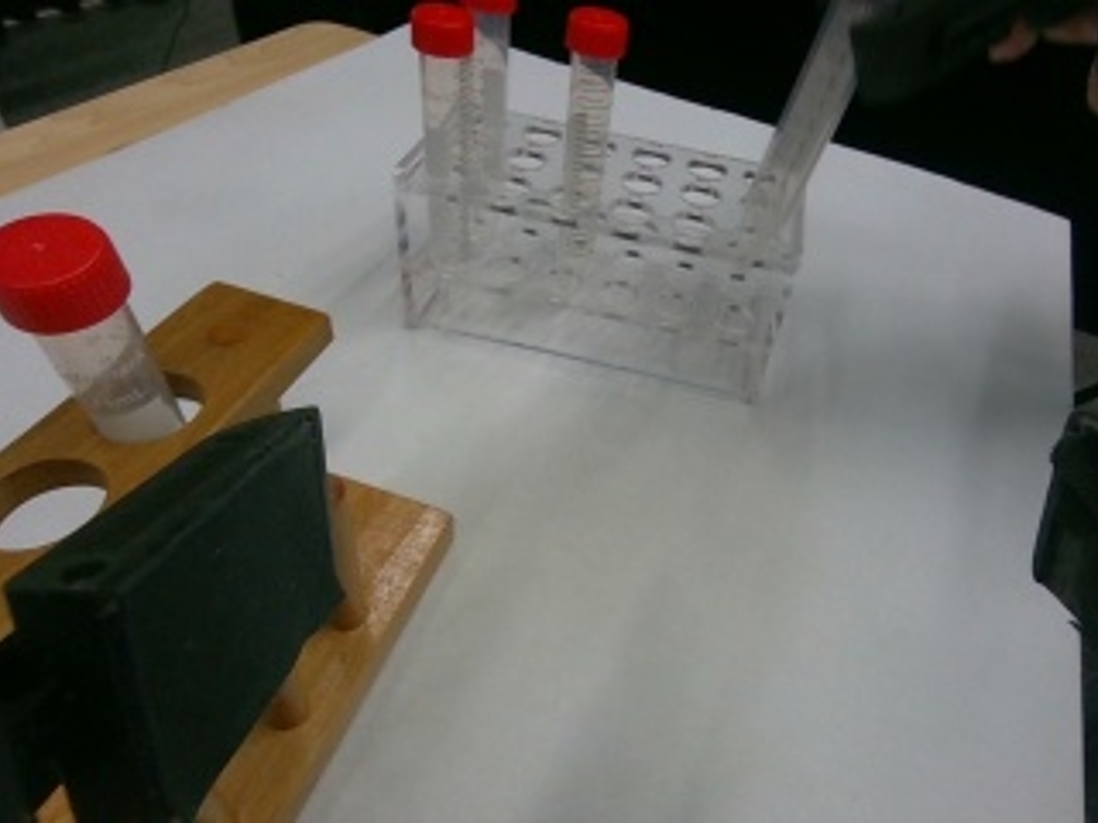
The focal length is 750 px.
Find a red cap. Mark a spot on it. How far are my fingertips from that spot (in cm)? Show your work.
Where the fingertips would meet: at (677, 462), depth: about 11.4 cm
Red cap: at (46, 262), depth: about 12.6 cm
Ahead = object depth - fingertip depth = 12.6 - 11.4 = 1.2 cm
Right of the fingertips: about -10.7 cm
Down from the fingertips: about -3.3 cm
Total distance = sqrt(ahead^2 + right^2 + down^2) = sqrt(1.2^2 + (-10.7)^2 + (-3.3)^2) = 11.3 cm
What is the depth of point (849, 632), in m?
0.244
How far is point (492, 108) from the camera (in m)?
0.312
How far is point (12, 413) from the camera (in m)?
0.265
